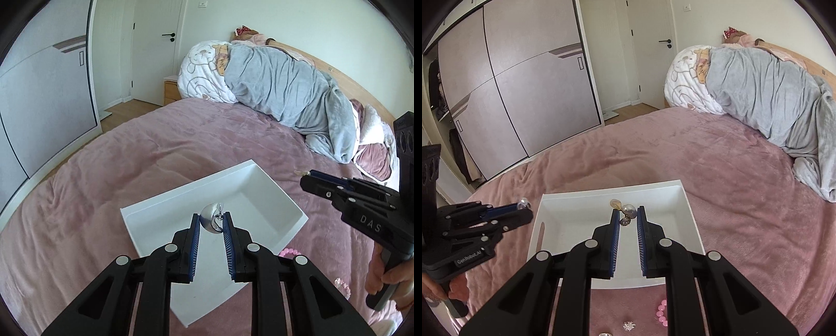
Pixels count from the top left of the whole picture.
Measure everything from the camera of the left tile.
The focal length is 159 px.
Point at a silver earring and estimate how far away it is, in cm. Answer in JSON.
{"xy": [212, 221], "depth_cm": 11.3}
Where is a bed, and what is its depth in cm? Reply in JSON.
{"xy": [129, 168], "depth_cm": 37.2}
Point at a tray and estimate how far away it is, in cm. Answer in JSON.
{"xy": [259, 186], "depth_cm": 36.0}
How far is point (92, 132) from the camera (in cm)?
128.2
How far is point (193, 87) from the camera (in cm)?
76.1
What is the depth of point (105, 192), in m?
0.309
